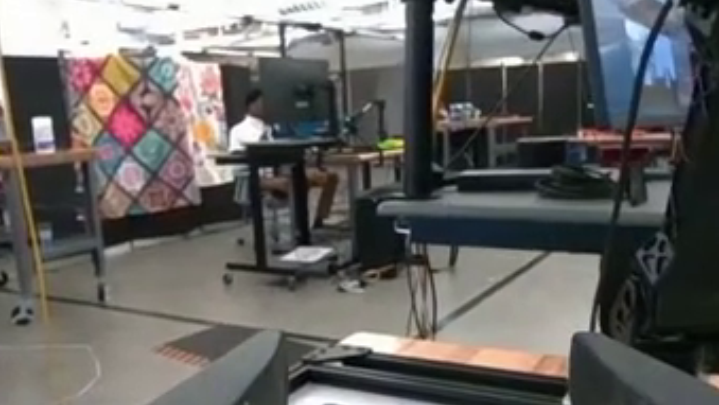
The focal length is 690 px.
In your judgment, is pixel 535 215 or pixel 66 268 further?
pixel 66 268

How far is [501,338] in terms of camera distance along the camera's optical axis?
325.7cm

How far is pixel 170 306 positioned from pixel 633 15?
3.614 meters

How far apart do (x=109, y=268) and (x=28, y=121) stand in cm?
128.9

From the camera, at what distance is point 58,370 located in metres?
3.241

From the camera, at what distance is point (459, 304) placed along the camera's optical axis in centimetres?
380.3

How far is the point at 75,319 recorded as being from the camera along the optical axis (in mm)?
4050

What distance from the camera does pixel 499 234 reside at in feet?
3.294

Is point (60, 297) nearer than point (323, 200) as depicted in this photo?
Yes

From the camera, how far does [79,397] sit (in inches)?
114.43

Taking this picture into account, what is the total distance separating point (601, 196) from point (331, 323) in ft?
9.041

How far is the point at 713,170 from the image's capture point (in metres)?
0.493

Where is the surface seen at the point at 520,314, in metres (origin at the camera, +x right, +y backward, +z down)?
(0.852, -3.594, 0.596)

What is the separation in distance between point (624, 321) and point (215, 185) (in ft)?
19.493

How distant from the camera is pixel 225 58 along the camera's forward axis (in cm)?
627.4

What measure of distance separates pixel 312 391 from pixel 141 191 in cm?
541.7

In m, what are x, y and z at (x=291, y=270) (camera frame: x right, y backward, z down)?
(-0.440, -4.475, 0.447)

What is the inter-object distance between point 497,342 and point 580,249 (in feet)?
7.841

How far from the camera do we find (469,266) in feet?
15.089

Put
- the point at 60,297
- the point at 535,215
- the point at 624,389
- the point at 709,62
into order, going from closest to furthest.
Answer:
the point at 624,389, the point at 709,62, the point at 535,215, the point at 60,297

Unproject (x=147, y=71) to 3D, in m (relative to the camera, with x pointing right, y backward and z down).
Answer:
(-1.776, -5.848, -1.095)

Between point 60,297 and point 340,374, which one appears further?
point 60,297

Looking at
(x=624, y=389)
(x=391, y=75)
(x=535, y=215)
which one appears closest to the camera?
(x=624, y=389)
